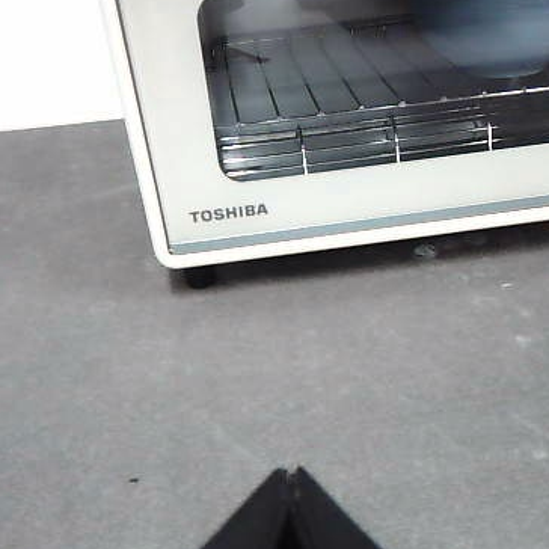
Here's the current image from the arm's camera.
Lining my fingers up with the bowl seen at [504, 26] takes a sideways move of 0.10 meters to the right.
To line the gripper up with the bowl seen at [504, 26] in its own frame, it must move 0.10 meters up.
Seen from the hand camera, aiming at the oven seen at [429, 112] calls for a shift up.
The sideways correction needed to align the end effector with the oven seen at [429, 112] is 0.07 meters to the right.
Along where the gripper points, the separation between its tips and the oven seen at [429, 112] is 0.26 meters.
